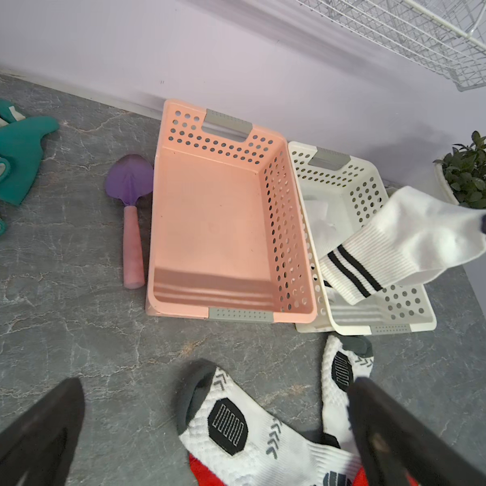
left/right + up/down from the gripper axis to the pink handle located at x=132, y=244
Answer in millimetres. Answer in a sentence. To line the gripper up with the pink handle located at x=132, y=244 in its own frame, it should move 100 millimeters to the left and 76 millimeters down.
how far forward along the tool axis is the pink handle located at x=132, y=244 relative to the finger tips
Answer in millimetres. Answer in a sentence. Along the tool axis, the pink handle located at x=132, y=244 sits beyond the tool tip by 250 millimeters.
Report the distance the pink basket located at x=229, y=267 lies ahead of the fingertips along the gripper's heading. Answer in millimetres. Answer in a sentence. Only counting the approach direction, the pink basket located at x=229, y=267 is forward of the fingertip plane by 289 millimeters.
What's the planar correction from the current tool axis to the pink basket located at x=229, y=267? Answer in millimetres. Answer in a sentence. To line the gripper up with the pink basket located at x=229, y=267 in its own frame, it should move 30 millimeters to the right and 134 millimeters down.
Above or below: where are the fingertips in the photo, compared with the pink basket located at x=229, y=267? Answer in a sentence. In the photo, the fingertips are below the pink basket located at x=229, y=267.
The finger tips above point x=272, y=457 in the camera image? Yes.
